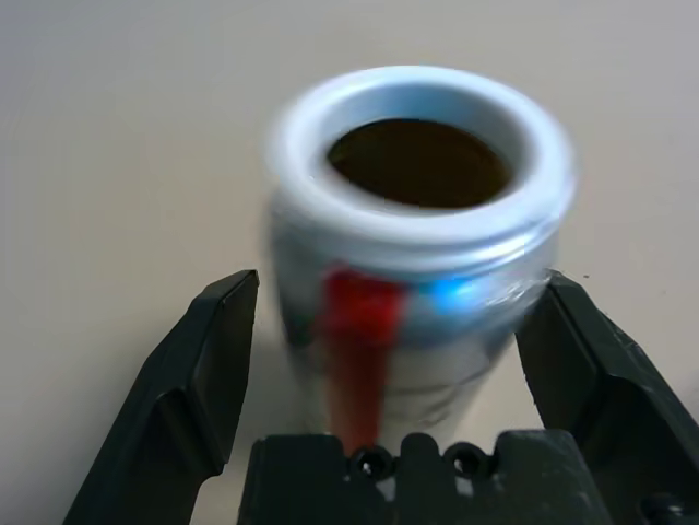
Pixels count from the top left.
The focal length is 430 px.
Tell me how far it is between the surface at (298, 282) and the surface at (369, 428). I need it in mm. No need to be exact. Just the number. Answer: 45
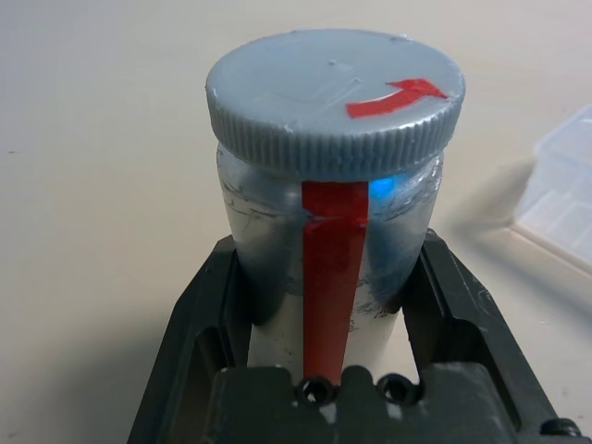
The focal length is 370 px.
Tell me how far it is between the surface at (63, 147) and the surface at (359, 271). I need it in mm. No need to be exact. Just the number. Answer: 237
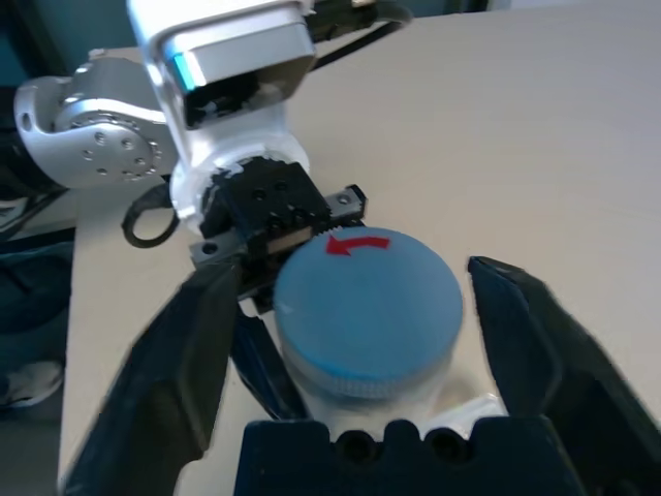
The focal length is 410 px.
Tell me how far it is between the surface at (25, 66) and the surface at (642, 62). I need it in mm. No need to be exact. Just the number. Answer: 1443
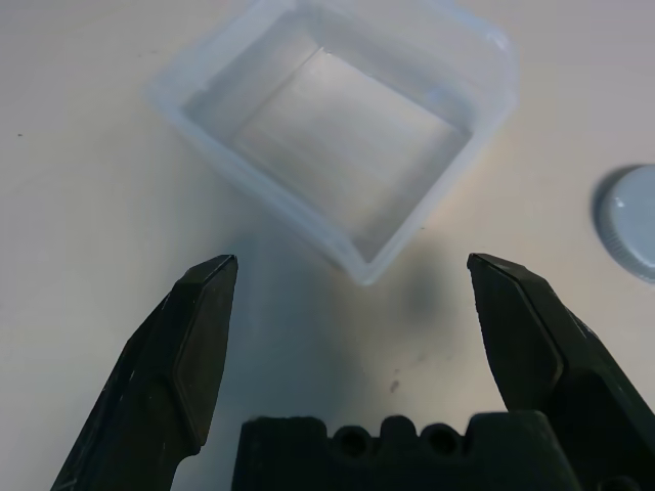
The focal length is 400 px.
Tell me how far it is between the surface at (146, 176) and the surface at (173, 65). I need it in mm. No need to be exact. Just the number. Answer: 66
